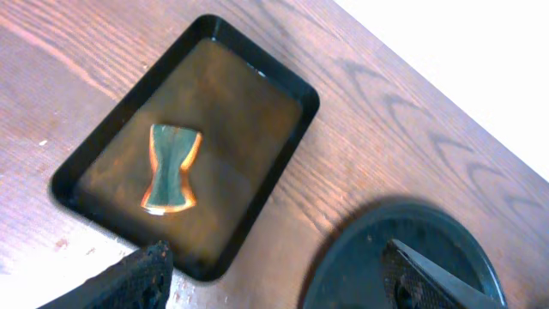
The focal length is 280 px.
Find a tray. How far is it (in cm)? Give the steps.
Location: (218, 89)
Opposite edges: (130, 241), (245, 36)
Size in the image = √((245 − 130)² + (241 − 36)²) = 235 px
True size ≈ 27.4 cm
Distance from the camera = focal length × true size / size in the image = 280 × 27.4 / 235 = 32.6 cm
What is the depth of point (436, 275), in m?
0.07
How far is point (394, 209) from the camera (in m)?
0.40
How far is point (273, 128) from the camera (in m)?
0.38
